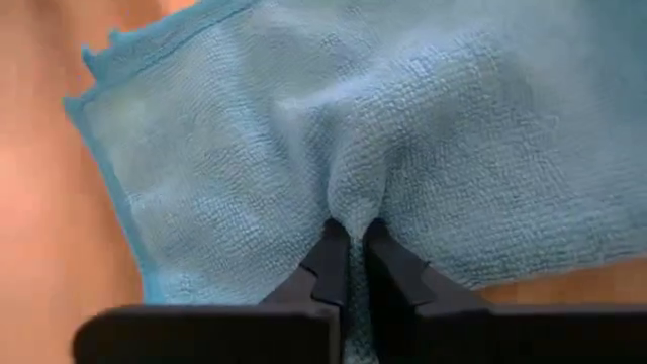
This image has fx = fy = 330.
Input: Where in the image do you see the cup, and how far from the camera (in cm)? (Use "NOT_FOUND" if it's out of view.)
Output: NOT_FOUND
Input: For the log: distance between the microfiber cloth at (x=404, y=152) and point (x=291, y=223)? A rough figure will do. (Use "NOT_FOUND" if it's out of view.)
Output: approx. 4 cm
